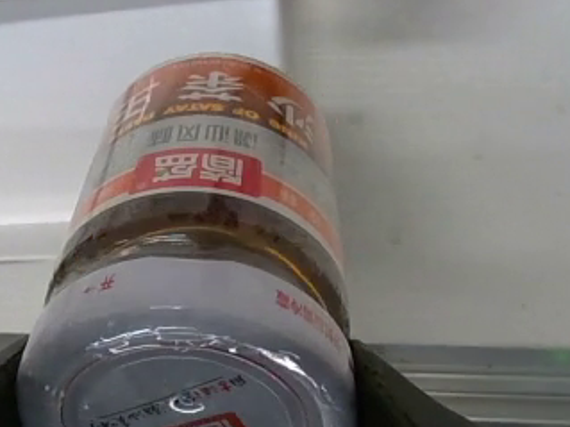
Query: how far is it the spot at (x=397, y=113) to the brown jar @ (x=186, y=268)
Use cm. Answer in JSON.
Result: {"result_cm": 19.2}
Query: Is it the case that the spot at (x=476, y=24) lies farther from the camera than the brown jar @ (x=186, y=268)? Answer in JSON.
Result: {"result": true}
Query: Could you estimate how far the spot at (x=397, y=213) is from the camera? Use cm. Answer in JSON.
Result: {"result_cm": 30.6}
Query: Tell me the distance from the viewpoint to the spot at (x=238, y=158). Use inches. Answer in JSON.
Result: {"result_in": 5.6}
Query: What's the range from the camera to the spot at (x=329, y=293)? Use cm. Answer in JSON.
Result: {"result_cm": 12.9}
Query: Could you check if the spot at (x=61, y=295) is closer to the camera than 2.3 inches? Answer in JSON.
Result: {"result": false}
